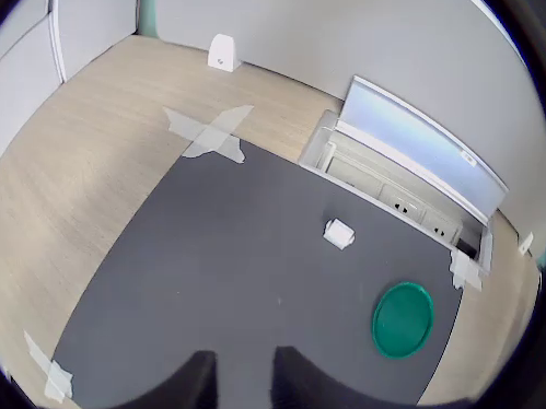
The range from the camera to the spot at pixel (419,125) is 34cm.
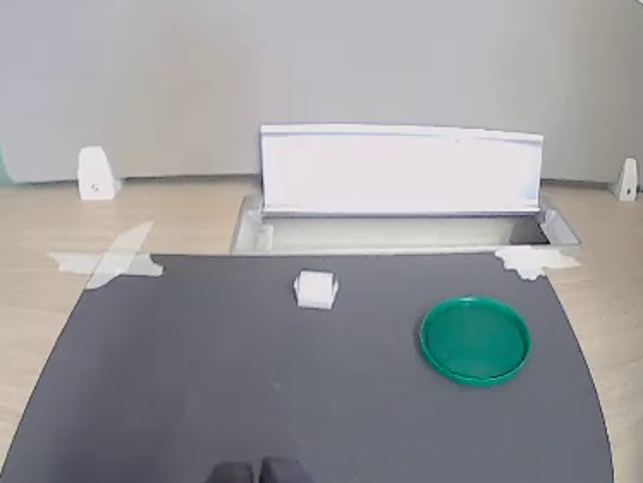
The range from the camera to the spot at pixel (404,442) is 25cm.
